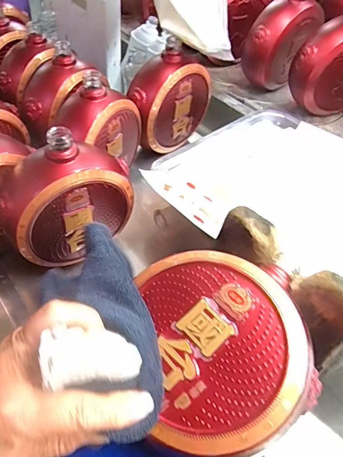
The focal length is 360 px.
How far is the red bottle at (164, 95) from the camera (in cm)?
52.6
